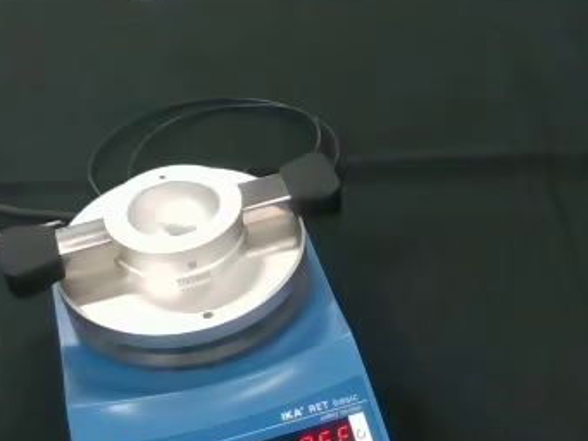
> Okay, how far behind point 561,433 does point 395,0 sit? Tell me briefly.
By about 39.1 cm.
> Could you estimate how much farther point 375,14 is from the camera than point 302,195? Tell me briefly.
37.2 cm farther.
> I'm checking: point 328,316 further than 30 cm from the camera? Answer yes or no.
Yes.
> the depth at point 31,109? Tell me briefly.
Depth: 89.2 cm.
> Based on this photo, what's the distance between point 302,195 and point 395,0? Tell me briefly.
Looks like 44.5 cm.
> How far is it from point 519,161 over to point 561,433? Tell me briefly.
Approximately 25.9 cm.
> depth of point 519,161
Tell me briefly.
79.7 cm or so.
